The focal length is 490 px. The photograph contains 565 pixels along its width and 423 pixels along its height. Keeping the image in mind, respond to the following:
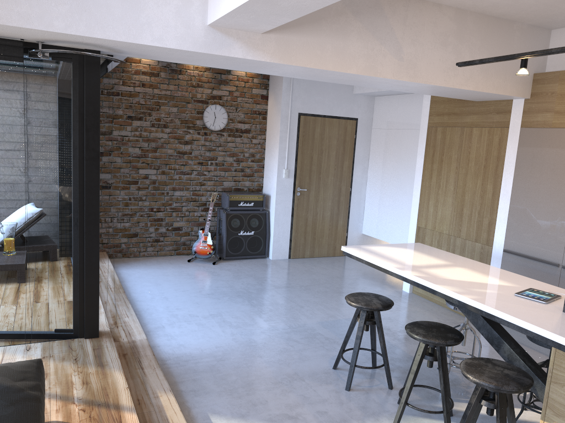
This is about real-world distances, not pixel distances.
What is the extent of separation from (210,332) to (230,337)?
0.20 m

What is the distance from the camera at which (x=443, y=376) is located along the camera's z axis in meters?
2.97

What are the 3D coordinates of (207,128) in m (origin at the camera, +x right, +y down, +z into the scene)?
(-1.05, -1.27, 6.85)

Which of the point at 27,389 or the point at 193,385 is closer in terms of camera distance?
the point at 27,389

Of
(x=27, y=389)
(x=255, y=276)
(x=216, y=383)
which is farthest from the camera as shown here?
(x=255, y=276)

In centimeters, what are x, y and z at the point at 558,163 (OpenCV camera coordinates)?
(236, -48, 419)

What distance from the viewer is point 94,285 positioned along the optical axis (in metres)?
3.55

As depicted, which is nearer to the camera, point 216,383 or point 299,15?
point 299,15

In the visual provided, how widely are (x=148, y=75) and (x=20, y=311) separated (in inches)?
151

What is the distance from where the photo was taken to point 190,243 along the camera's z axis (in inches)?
277

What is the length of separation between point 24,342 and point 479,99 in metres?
4.49

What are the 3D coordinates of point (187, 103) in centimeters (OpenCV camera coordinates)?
(-129, -158, 667)

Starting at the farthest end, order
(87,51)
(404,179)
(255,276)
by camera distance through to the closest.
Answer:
(404,179)
(255,276)
(87,51)

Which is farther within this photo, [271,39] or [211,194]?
[211,194]

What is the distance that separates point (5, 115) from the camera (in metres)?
3.30

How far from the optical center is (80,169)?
11.2 ft

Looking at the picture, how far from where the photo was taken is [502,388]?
93.6 inches

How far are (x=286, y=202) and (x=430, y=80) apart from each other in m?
3.47

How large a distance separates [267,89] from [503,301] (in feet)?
16.9

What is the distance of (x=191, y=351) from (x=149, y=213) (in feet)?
10.4

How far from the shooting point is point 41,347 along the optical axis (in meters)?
3.40

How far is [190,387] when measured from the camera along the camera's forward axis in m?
3.40

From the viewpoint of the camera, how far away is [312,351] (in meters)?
4.11
